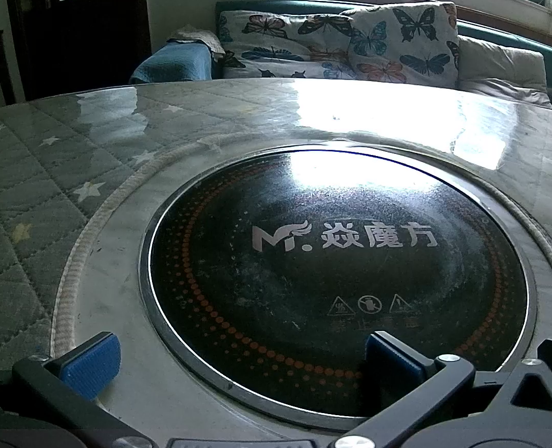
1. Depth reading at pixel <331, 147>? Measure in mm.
333
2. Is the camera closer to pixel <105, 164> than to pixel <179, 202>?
no
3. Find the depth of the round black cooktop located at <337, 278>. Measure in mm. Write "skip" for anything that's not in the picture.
202
